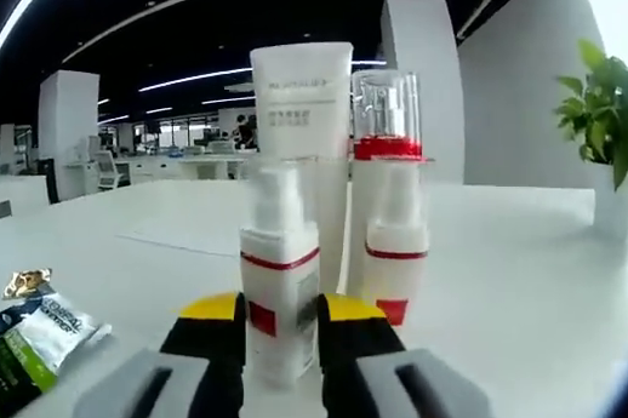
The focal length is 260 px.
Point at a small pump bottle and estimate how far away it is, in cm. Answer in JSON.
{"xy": [278, 244], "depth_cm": 9.2}
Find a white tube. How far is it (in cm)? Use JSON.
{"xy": [300, 80], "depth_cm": 13.0}
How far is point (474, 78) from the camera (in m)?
2.366
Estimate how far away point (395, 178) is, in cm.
10.1
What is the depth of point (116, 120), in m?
4.649
